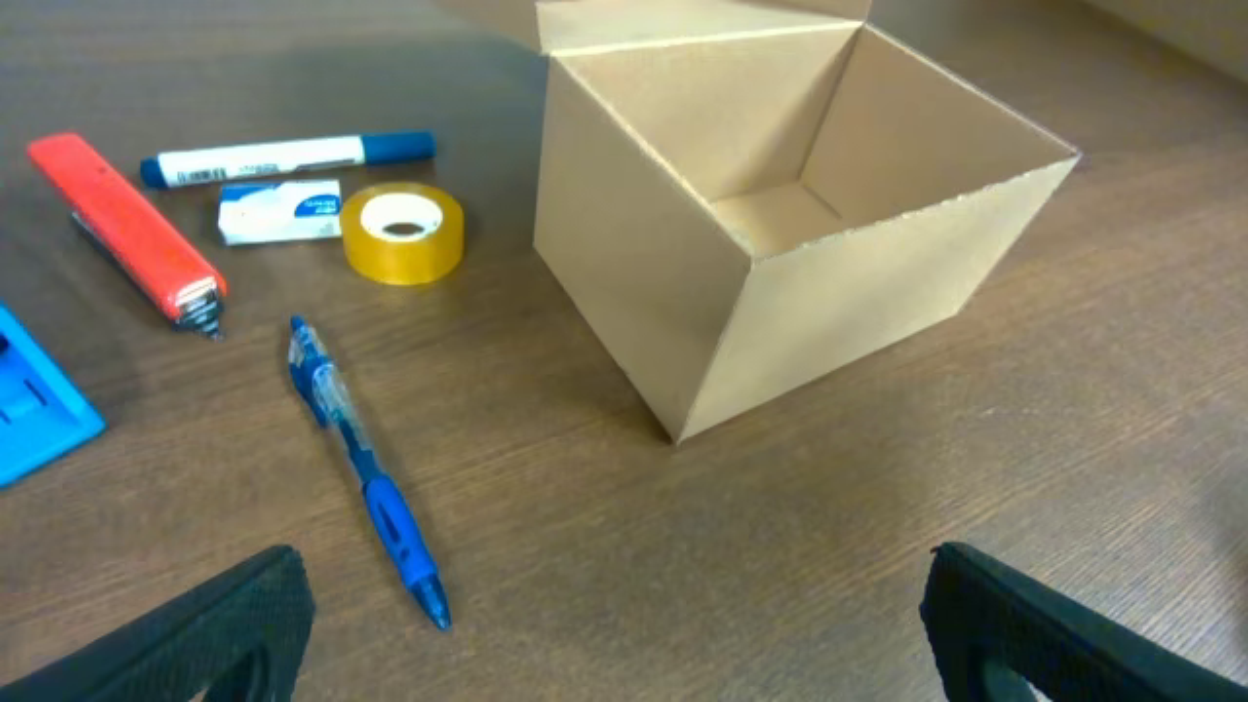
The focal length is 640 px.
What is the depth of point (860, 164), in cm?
36.8
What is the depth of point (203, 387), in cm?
24.3
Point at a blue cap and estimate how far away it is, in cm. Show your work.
Pixel: (400, 147)
Edges: (366, 150), (434, 145)
Size in pixels = √((434 - 366)² + (150 - 145)²) = 68 px
Actual size ≈ 3.6 cm
Depth = focal length × actual size / size in pixels = 640 × 3.6 / 68 = 33.9 cm
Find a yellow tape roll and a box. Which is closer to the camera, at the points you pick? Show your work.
Yellow tape roll: at (400, 215), depth ≈ 30.8 cm
Box: at (794, 188), depth ≈ 40.7 cm
Depths: 30.8 < 40.7
Closer to the camera: yellow tape roll
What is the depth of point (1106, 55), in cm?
68.7
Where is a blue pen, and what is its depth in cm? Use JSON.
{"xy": [314, 371], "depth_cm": 24.5}
